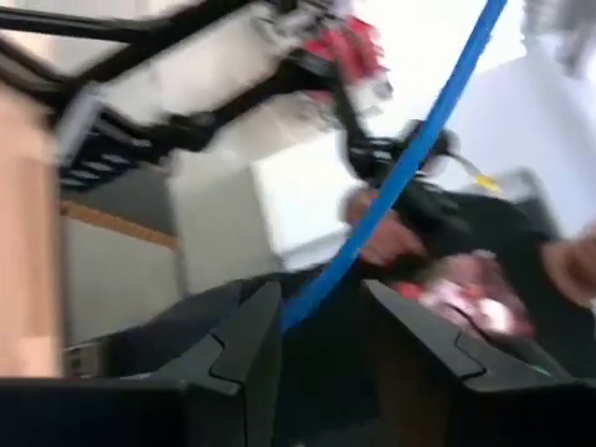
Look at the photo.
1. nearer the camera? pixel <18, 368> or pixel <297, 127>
pixel <18, 368>
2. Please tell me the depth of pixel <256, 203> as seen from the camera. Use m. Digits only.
3.61
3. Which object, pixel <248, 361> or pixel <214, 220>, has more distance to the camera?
pixel <214, 220>
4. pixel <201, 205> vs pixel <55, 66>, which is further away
pixel <201, 205>
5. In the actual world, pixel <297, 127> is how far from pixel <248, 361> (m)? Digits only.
5.04
